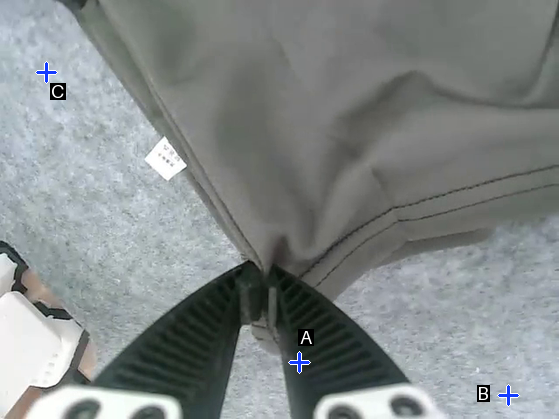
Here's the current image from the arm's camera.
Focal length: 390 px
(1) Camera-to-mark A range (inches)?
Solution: 3.5 inches
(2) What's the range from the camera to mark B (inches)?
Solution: 8.9 inches
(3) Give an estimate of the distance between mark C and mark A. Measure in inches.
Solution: 6.3 inches
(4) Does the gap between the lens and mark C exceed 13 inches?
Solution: no
